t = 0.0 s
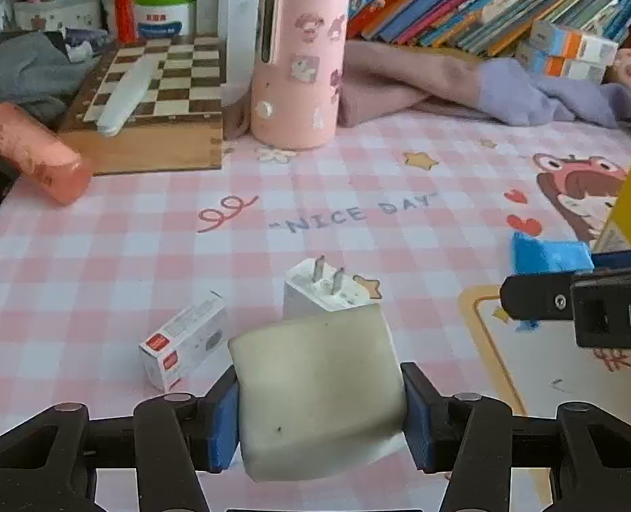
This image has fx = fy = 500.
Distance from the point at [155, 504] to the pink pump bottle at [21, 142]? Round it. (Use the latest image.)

15 inches

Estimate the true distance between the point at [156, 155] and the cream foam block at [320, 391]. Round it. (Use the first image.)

13 inches

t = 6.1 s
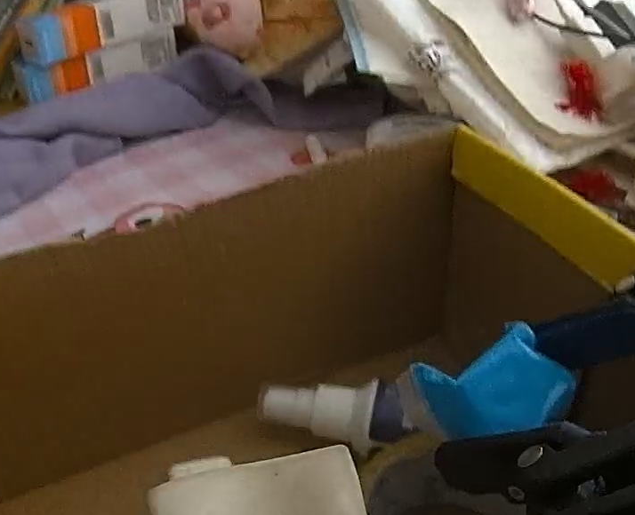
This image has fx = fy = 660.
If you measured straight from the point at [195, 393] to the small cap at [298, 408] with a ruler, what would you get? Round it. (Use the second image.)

2 inches

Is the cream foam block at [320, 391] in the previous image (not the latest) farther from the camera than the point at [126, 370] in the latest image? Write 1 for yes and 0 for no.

0

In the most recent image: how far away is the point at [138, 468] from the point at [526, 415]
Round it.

7 inches

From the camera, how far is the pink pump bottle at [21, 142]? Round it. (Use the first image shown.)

14 inches

